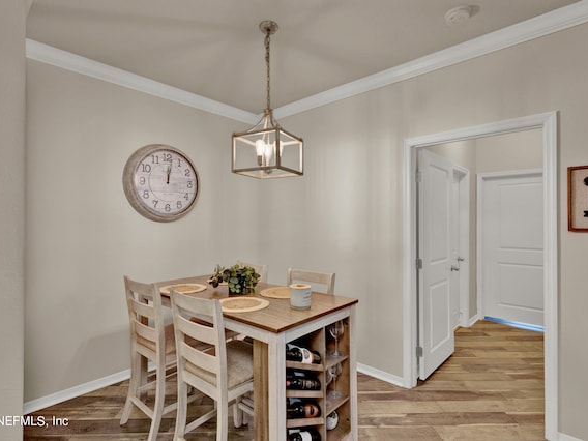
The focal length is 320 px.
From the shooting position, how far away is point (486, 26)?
2.11m

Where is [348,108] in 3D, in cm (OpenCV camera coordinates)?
(51, -106, 304)

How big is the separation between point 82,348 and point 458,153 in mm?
4234

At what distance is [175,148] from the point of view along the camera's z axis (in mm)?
3033

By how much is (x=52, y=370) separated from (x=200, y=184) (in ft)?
6.27

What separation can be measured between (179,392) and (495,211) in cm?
436

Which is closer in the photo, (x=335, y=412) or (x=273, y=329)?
(x=273, y=329)

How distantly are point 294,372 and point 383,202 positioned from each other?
1.64 m

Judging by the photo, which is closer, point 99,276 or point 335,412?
point 335,412

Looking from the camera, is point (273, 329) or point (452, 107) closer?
point (273, 329)

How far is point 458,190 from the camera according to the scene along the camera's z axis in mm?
4032

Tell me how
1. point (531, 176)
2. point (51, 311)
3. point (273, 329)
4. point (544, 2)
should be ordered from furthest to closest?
1. point (531, 176)
2. point (51, 311)
3. point (544, 2)
4. point (273, 329)

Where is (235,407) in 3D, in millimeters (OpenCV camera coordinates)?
(-389, 1236, 2114)

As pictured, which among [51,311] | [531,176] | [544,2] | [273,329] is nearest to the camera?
[273,329]

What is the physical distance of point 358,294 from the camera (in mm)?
2984

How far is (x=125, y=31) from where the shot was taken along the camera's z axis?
6.93ft

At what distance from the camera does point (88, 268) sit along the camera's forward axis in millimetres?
2498

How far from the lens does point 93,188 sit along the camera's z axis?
2.53 metres

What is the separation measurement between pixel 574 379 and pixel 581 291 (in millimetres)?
522

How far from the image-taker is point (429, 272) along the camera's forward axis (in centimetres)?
281

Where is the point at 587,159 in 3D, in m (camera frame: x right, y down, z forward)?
(1.69, -0.35, 1.90)

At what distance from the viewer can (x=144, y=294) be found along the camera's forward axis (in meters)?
1.87

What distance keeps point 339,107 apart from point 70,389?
326cm
